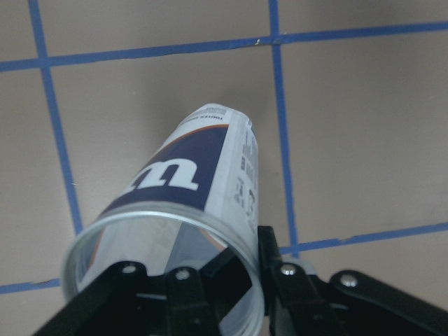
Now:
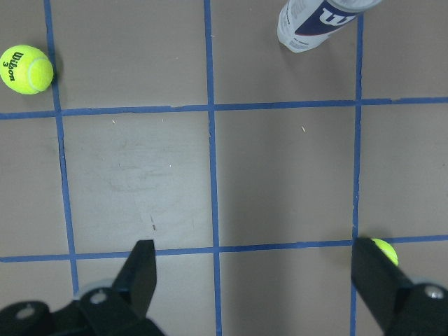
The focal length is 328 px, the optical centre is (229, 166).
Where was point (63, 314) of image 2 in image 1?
on the gripper
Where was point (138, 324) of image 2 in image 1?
on the gripper
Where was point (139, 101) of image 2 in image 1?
out of view
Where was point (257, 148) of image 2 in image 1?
hidden
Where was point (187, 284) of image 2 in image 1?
out of view
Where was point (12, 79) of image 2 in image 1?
out of view
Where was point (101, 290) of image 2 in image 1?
on the gripper
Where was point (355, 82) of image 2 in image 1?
[285, 224]
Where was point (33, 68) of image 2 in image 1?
out of view
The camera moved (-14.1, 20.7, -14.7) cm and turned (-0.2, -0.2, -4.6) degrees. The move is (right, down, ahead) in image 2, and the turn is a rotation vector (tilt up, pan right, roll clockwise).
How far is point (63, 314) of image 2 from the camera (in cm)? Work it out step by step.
Match in image 1: it moves with the camera, so can't triangulate
Depth ≈ 9.9 cm
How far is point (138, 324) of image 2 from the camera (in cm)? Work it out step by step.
Match in image 1: it moves with the camera, so can't triangulate
Depth ≈ 8.0 cm
